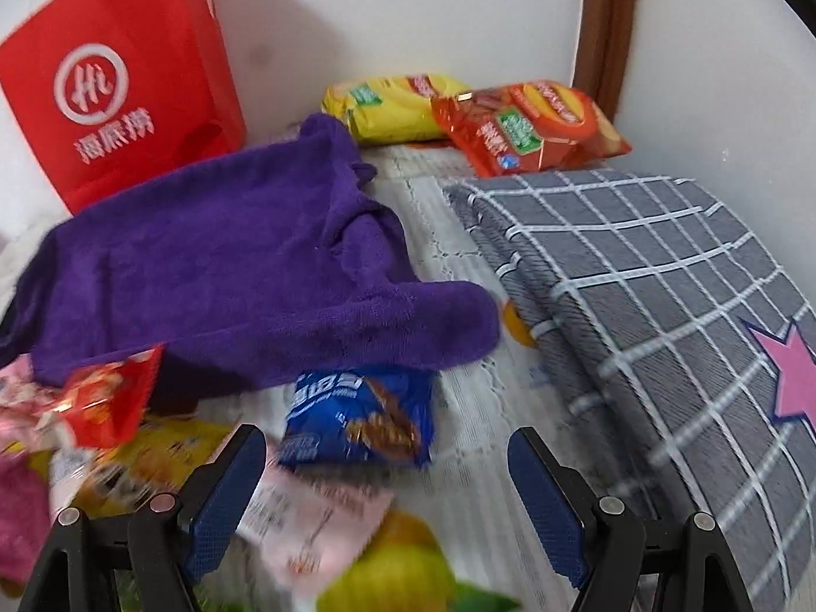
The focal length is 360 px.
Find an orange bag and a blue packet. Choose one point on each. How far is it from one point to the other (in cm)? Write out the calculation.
Orange bag: pixel (531, 123), depth ≈ 25.0 cm
Blue packet: pixel (363, 415), depth ≈ 13.4 cm
Offset across the image ≈ 24.8 cm
Depth offset = 25.0 - 13.4 = 11.6 cm
Straight-line distance = √(offset across the image² + depth offset²) = √(24.8² + 11.6²) = 27.4 cm
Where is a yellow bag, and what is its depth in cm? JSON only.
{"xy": [391, 106], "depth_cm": 28.7}
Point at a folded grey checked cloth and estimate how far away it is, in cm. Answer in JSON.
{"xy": [673, 298], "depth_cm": 15.6}
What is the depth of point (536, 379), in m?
0.162
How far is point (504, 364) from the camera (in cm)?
16.7
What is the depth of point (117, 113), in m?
0.216
